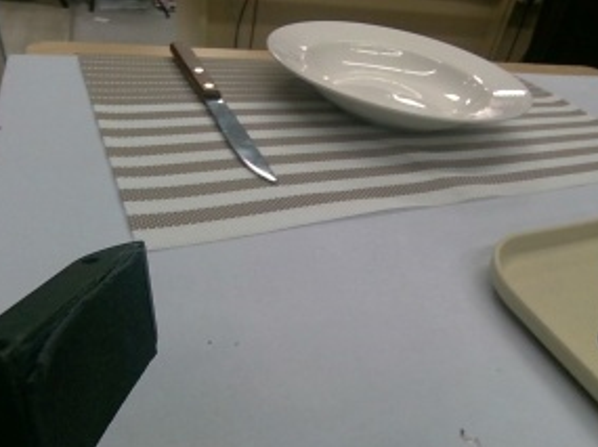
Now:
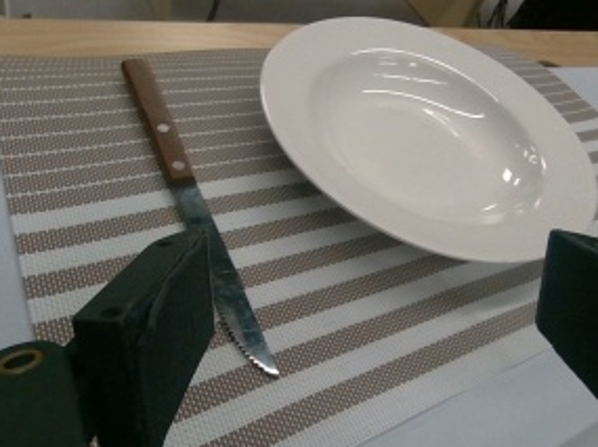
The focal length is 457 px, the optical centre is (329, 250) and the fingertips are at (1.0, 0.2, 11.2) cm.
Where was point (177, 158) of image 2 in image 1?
[208, 82]
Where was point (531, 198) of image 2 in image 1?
[481, 109]
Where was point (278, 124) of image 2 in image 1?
[282, 58]
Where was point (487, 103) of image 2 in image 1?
[434, 65]
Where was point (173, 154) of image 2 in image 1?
[205, 80]
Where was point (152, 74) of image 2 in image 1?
[192, 49]
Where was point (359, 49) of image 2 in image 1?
[340, 39]
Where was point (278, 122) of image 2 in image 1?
[282, 58]
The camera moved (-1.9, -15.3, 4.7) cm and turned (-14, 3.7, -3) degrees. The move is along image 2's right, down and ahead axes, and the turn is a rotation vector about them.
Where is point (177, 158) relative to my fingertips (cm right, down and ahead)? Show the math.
Match in image 1: (208, 82)
Lens distortion: small
Without the rotation = (208, 82) rotated by (14, -3.7, 3) degrees = (170, -74)
Disparity in y = -74 - 158 = -232 px
Pixels from centre = -74 - 250 = -324 px
Depth = (focal length · move down - pixels from centre · move ahead) / disparity = (457 · (-15.3) - (-324) · 4.7) / (-232) = (-6992.1 - (-1522.8)) / (-232) = -5469.3 / (-232) = 23.6 cm
Right of the camera = (x - centre x) · depth / focal length = (177 - 329) · 23.6 / 457 = -7.8 cm
Down from the camera = (y - centre y) · depth / focal length = (158 - 250) · 23.6 / 457 = -4.8 cm
From the fingertips = (right, down, depth) - fingertips = (-7.8, -4.8, 23.6) - (1.0, 0.2, 11.2) = (-8.8, -5.0, 12.4) cm
Between the fingers? no
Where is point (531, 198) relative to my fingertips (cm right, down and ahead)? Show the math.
Match in image 1: (481, 109)
Lens distortion: small
Without the rotation = (481, 109) rotated by (14, -3.7, 3) degrees = (475, -13)
Disparity in y = -13 - 198 = -211 px
Pixels from centre = -13 - 250 = -263 px
Depth = (focal length · move down - pixels from centre · move ahead) / disparity = (457 · (-15.3) - (-263) · 4.7) / (-211) = (-6992.1 - (-1236.1)) / (-211) = -5756 / (-211) = 27.3 cm
Right of the camera = (x - centre x) · depth / focal length = (531 - 329) · 27.3 / 457 = 12.1 cm
Down from the camera = (y - centre y) · depth / focal length = (198 - 250) · 27.3 / 457 = -3.1 cm
From the fingertips = (right, down, depth) - fingertips = (12.1, -3.1, 27.3) - (1.0, 0.2, 11.2) = (11.1, -3.3, 16.1) cm
Between the fingers? no
